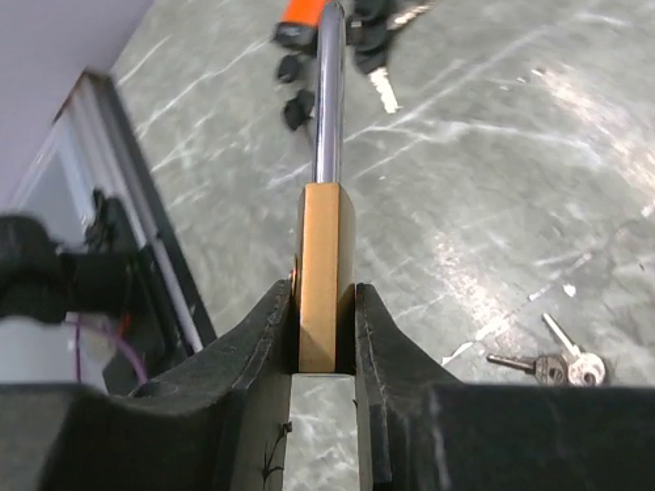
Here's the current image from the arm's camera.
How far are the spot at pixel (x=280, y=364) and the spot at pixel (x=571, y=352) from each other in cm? 23.0 cm
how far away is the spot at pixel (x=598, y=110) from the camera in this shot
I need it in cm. 27.1 cm
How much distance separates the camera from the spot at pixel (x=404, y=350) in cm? 9.3 cm
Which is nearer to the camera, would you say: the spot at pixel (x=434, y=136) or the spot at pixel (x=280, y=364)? the spot at pixel (x=280, y=364)
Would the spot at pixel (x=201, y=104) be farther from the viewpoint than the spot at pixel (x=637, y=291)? yes
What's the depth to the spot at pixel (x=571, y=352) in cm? 26.9 cm
